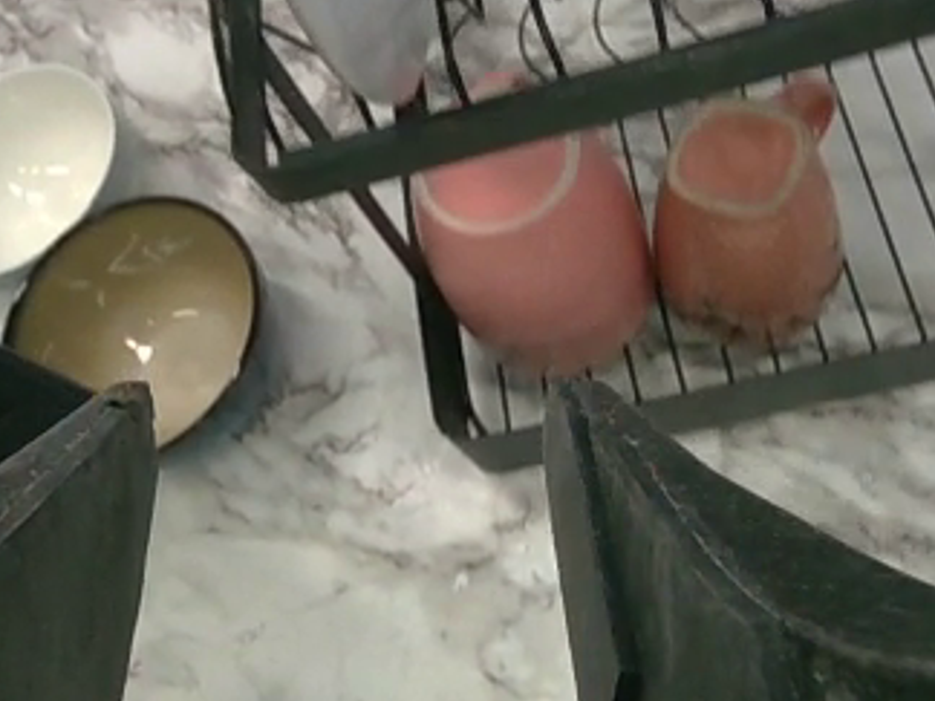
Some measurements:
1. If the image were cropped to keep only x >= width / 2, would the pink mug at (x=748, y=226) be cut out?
no
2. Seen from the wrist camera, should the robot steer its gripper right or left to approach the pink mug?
right
